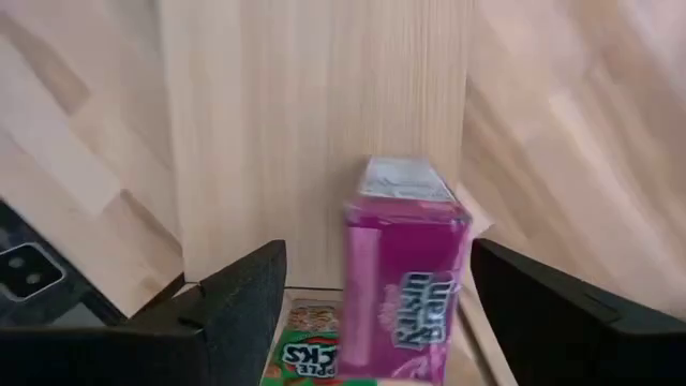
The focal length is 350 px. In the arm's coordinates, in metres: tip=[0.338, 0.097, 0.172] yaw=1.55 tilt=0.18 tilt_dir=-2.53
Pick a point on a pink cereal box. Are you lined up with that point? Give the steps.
Pink cereal box: at (406, 283)
Spot straight below the gripper: (385, 242)
Error right in the image ~ 0.008 m
Error up in the image ~ -0.015 m
Image right, in the arm's axes = (cos(yaw), sin(yaw)) = (cos(1.55), sin(1.55)) = (0.021, 1.000)
Image up, in the arm's axes = (-sin(yaw), cos(yaw)) = (-1.000, 0.021)
Move = error right * image right + error up * image up = 0.008 * (0.021, 1.000) + (-0.015) * (-1.000, 0.021) = (0.015, 0.008) m
Goal = tip + move = (0.338, 0.097) + (0.015, 0.008) = (0.353, 0.105) m
Length of the move = sqrt(0.015**2 + 0.008**2) = 0.017 m
Lined up (within 0.02 m)? 0.017 < 0.02, so yes
